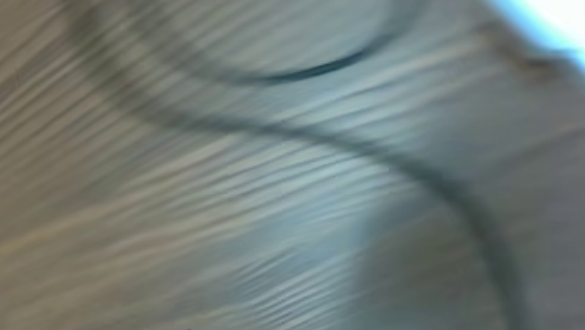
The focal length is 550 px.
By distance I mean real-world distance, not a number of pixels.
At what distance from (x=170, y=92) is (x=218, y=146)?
4.4 centimetres

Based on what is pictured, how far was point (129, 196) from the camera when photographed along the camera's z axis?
322 mm

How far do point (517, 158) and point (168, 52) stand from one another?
0.198m

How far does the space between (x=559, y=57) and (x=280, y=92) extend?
140 mm

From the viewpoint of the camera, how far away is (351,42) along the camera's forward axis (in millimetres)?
302

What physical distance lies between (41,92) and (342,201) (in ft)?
0.658

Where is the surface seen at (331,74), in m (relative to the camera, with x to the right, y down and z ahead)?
(0.020, -0.049, 0.303)

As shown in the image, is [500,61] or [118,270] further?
[118,270]

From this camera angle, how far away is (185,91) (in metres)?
0.316

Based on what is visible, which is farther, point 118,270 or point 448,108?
point 118,270

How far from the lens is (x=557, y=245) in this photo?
11.31 inches

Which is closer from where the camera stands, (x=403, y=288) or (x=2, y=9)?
(x=403, y=288)

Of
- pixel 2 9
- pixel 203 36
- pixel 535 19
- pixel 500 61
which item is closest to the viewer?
pixel 535 19

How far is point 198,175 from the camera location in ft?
1.033

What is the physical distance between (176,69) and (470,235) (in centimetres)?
18.6

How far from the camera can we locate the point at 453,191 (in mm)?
294

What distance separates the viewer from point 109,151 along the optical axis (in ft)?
1.061

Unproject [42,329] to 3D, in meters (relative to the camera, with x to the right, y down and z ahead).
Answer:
(-0.160, 0.106, 0.330)

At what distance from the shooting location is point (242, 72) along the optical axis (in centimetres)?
31.1

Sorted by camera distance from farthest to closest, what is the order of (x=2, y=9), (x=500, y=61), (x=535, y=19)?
(x=2, y=9)
(x=500, y=61)
(x=535, y=19)

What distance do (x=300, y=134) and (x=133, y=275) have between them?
0.433ft

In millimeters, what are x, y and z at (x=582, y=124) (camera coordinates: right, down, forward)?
(141, -20, 286)

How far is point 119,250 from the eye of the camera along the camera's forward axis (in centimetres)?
32.2
